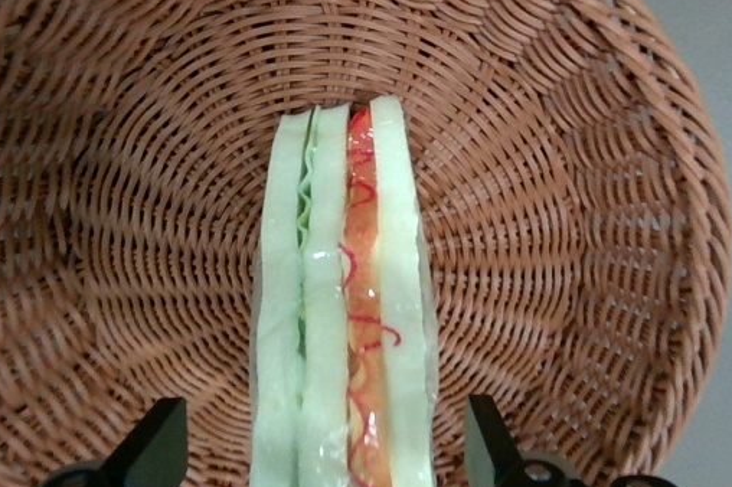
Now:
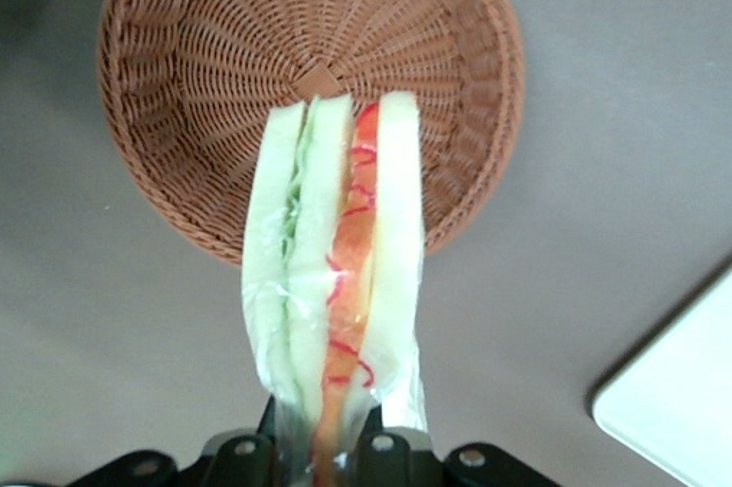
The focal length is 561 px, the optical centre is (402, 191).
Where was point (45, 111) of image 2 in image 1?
out of view
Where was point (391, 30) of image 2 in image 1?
[461, 168]
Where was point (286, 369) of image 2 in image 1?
moved
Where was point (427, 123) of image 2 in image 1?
[521, 320]
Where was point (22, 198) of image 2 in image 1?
out of view
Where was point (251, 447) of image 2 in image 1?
on the gripper
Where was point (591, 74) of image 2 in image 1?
out of view
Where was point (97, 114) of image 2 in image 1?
out of view
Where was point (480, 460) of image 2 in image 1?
on the gripper
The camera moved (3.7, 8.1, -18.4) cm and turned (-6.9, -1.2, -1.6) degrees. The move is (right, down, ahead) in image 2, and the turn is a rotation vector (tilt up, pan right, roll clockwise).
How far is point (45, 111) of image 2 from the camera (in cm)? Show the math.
Same point in image 1: out of view, so can't triangulate
Depth: about 44.4 cm
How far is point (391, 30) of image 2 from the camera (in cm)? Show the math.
Same point in image 1: (461, 168)
Lens distortion: small
With the camera's turn undone = (461, 168) rotated by (6.9, 1.2, 1.6) degrees = (475, 101)
Parallax in x = 475 - 391 = 84 px
Pixels from centre = 475 - 402 = 73 px
Depth = (focal length * move right - pixels from centre * move ahead) / parallax = (561 * 3.7 - 73 * (-18.4)) / 84 = (2075.7 - (-1343.2)) / 84 = 3418.9 / 84 = 40.7 cm
